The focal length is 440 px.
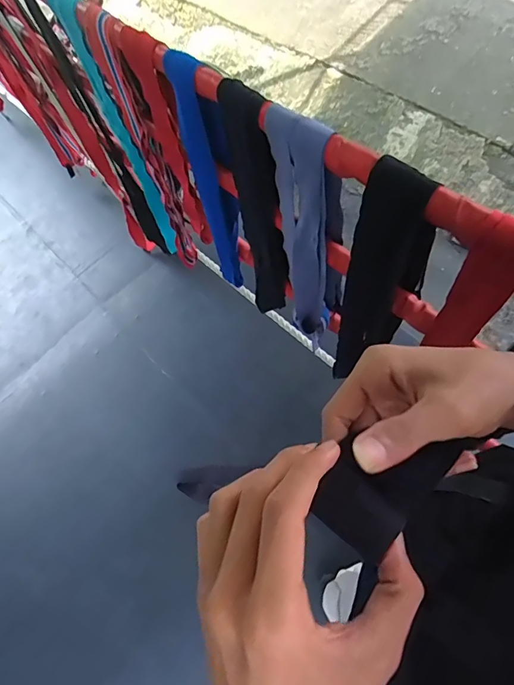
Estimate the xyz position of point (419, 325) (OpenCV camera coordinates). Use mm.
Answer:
(253, -26, 683)

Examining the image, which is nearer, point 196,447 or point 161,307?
point 196,447

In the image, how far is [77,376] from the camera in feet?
5.574

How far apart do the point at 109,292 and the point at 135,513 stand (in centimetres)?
91.7

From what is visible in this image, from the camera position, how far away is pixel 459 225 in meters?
0.474

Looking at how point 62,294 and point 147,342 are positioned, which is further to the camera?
point 62,294

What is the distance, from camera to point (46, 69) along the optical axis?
1.216 m

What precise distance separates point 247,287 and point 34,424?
945 millimetres

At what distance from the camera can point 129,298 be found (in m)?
1.789

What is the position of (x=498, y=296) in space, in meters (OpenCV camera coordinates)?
(0.273, -0.052, 0.495)

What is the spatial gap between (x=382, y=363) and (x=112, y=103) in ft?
3.361

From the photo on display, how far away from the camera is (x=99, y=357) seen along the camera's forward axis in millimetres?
1724

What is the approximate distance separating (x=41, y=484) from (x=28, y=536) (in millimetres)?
166

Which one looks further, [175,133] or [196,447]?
[196,447]

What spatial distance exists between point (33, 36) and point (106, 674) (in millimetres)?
1800

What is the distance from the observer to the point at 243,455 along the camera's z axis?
141.8 cm

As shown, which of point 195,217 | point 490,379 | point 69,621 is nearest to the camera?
point 490,379

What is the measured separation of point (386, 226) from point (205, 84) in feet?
1.152

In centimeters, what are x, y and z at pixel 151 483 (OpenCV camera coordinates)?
(-35.2, 46.9, 145.9)

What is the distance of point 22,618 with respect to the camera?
137.0 cm

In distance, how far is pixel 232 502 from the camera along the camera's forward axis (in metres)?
0.212

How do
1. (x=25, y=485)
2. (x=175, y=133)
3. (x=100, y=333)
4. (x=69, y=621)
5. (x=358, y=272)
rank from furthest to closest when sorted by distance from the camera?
(x=100, y=333)
(x=25, y=485)
(x=69, y=621)
(x=175, y=133)
(x=358, y=272)

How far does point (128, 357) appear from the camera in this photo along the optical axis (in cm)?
169.4
